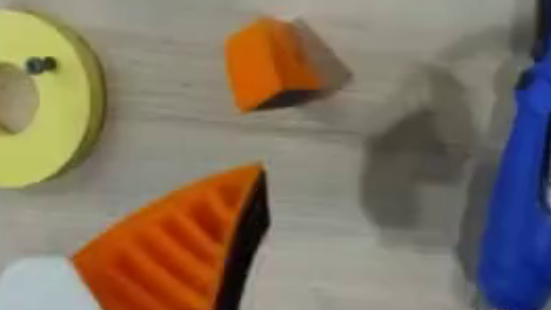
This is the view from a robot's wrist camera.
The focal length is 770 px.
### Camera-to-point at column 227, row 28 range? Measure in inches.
15.8

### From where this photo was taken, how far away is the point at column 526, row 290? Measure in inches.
13.2

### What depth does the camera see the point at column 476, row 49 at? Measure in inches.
14.6

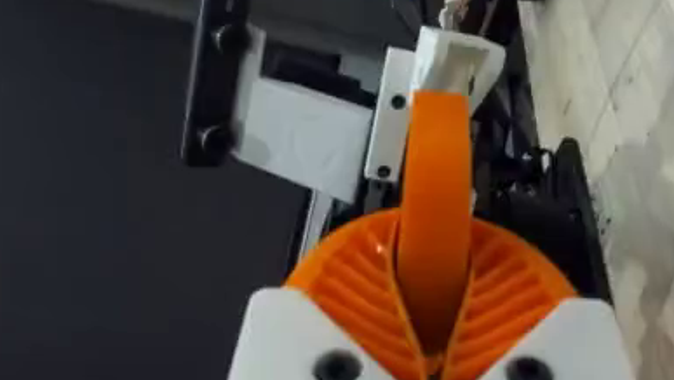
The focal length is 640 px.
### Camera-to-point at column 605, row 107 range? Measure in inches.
20.2

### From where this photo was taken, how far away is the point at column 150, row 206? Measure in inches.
115.1

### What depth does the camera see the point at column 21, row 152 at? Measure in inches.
118.0

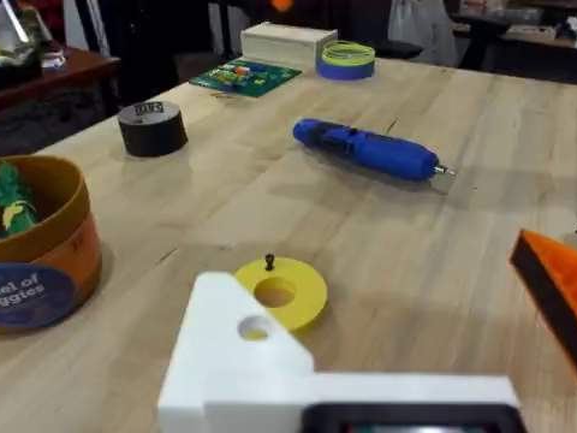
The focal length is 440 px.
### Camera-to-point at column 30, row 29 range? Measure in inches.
56.4

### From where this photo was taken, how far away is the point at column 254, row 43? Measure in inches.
38.9

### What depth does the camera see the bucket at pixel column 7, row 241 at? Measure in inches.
12.3

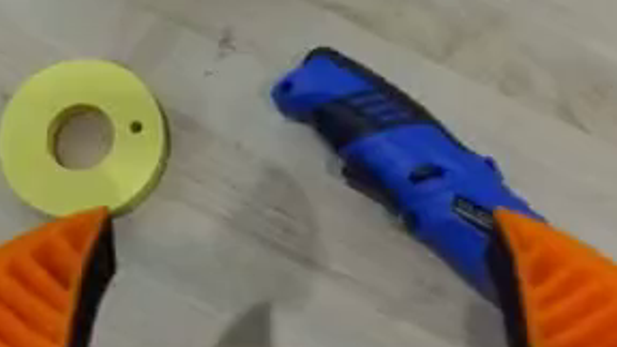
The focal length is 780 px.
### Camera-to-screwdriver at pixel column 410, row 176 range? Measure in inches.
15.6

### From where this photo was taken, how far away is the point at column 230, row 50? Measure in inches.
17.7

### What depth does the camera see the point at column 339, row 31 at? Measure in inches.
17.9

